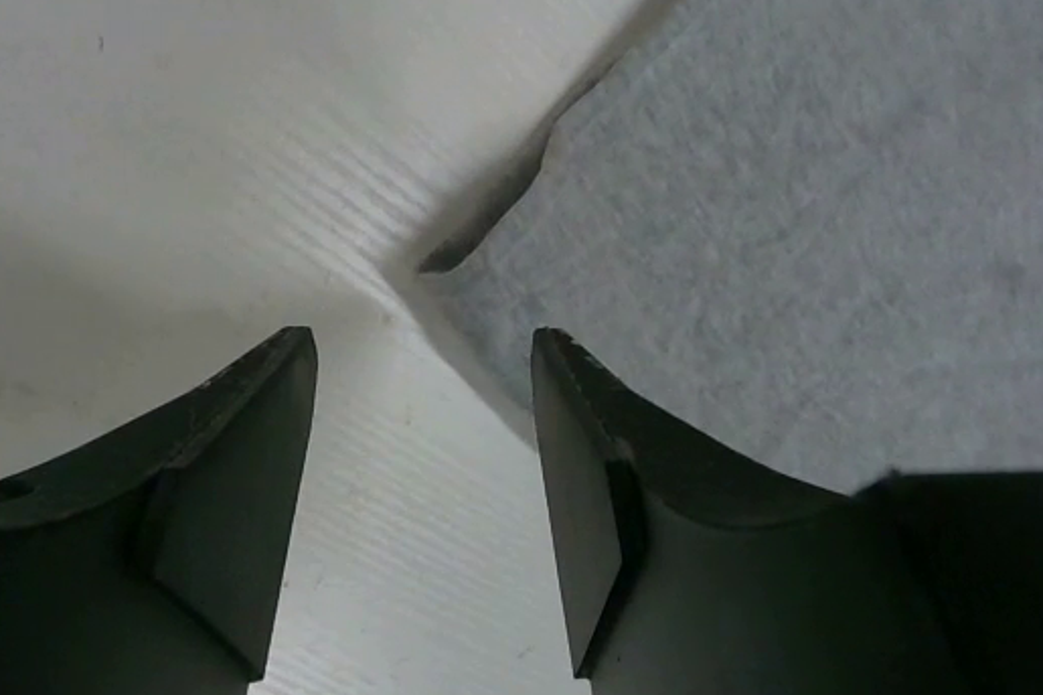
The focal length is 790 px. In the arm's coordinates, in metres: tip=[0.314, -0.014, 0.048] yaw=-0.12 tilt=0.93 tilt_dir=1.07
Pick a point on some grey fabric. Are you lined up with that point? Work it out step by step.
Grey fabric: at (817, 217)
Spot straight below the gripper: (350, 324)
Gap right in the picture ≈ 0.150 m
Gap up in the picture ≈ 0.025 m
Picture right, in the arm's axes = (cos(yaw), sin(yaw)) = (cos(-0.12), sin(-0.12)) = (0.993, -0.120)
Picture up, in the arm's axes = (-sin(yaw), cos(yaw)) = (0.120, 0.993)
Move = gap right * picture right + gap up * picture up = 0.150 * (0.993, -0.120) + 0.025 * (0.120, 0.993) = (0.152, 0.007) m
Goal = tip + move = (0.314, -0.014) + (0.152, 0.007) = (0.466, -0.007) m
Length of the move = sqrt(0.152^2 + 0.007^2) = 0.152 m
Lined up (within 0.02 m)? 0.152 >= 0.02, so no
